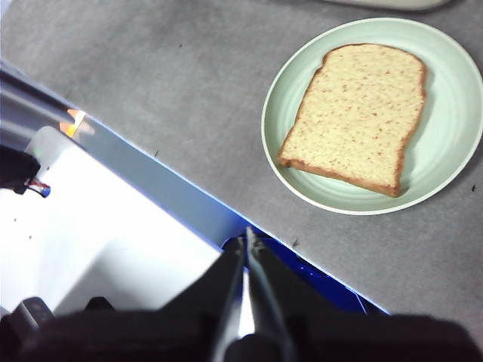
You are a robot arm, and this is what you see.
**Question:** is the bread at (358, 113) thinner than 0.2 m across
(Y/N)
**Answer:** Y

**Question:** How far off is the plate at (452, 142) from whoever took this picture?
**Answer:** 29.5 cm

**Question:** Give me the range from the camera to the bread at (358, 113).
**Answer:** 32.1 cm

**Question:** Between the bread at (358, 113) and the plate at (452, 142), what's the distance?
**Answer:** 8.3 cm

